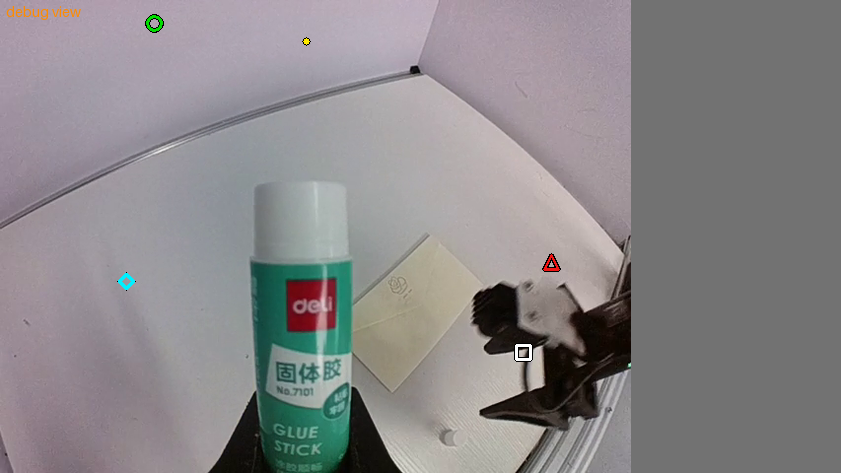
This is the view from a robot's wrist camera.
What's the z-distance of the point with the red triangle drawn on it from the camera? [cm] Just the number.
49.1
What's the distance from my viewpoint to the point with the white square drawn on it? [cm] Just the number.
38.8
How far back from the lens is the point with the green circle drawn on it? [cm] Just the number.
39.4
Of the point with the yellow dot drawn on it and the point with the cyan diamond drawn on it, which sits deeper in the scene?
point with the yellow dot drawn on it
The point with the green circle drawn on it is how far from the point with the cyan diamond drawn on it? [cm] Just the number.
37.1
